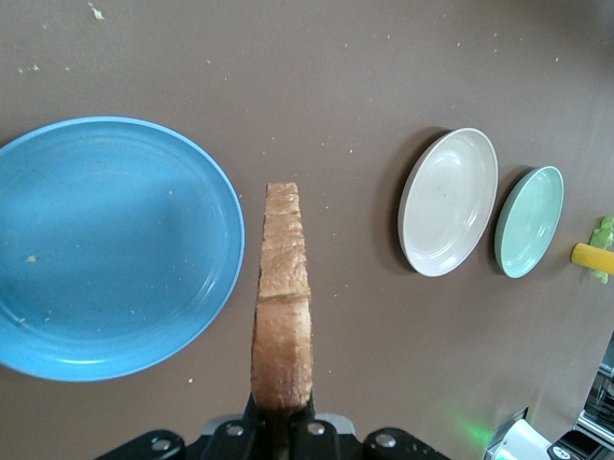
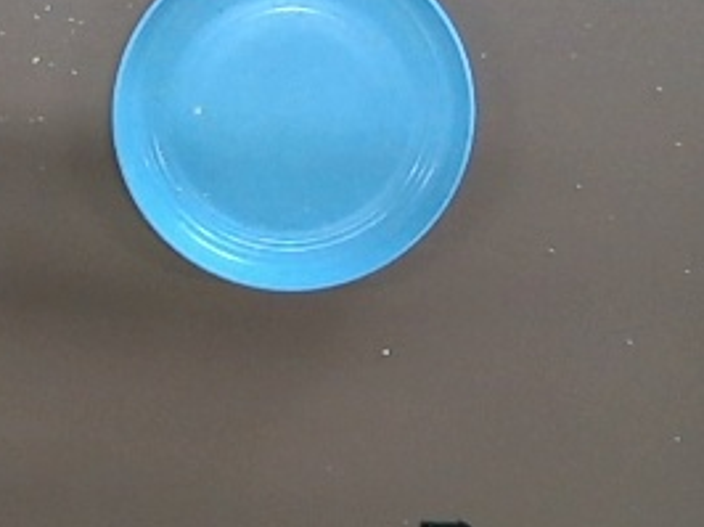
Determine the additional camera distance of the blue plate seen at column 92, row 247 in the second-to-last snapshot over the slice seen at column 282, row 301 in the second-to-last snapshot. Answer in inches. 6.6 inches
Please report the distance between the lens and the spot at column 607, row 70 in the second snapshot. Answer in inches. 23.7 inches
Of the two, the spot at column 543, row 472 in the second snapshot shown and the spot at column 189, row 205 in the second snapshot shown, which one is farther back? The spot at column 543, row 472 in the second snapshot shown
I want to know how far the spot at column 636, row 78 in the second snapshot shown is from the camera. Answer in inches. 23.8 inches
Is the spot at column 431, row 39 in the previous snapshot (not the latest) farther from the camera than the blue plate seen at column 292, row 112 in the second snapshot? No
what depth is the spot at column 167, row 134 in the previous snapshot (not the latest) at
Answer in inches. 11.7 inches
